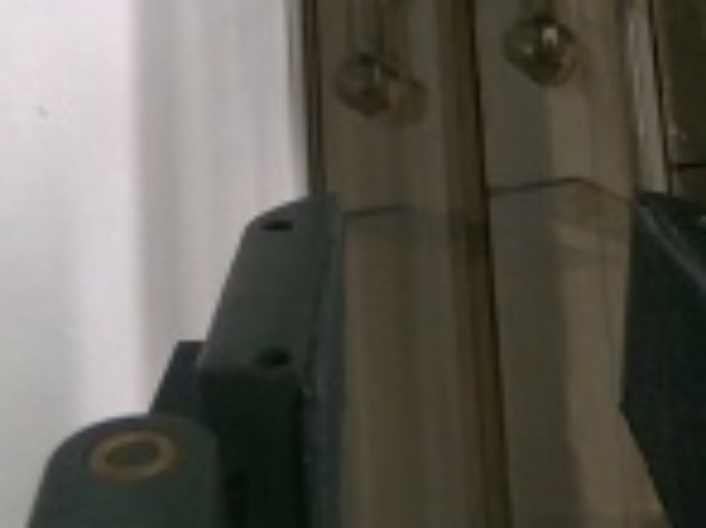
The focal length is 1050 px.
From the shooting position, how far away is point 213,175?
183 millimetres

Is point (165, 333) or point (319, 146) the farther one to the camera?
point (319, 146)

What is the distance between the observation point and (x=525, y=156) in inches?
7.25

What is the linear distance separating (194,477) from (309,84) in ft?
0.49

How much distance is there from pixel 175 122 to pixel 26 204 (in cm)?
3.6

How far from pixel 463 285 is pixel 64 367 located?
7.1 cm

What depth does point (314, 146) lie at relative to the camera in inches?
8.09

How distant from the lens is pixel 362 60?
0.19 meters

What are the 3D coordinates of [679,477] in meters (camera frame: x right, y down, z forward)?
(0.028, 0.018, 0.089)

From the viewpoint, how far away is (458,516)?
185mm

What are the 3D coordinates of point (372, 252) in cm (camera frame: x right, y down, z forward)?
(0.4, -0.3, 19.7)

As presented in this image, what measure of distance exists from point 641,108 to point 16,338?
10.6 cm

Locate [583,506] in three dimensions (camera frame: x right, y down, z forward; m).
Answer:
(0.039, 0.040, 0.175)

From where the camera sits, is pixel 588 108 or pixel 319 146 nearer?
pixel 588 108

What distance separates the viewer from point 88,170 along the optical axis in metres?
0.16

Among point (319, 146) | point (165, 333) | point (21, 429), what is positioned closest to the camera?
point (21, 429)

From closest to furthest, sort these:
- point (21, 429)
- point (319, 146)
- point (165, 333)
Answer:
point (21, 429), point (165, 333), point (319, 146)

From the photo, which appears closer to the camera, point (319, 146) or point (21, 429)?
point (21, 429)

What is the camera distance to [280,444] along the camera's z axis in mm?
74

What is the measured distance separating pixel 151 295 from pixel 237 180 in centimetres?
3.2

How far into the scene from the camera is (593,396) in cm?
17.6

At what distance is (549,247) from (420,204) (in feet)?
0.09

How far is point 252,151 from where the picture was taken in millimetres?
194
